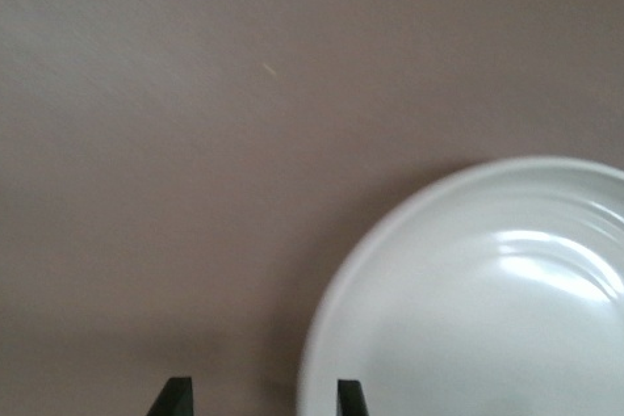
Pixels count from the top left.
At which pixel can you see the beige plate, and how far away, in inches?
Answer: (560, 302), 8.8in
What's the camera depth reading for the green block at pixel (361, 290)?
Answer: I can't spot any green block.
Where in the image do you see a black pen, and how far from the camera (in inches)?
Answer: I can't spot any black pen.
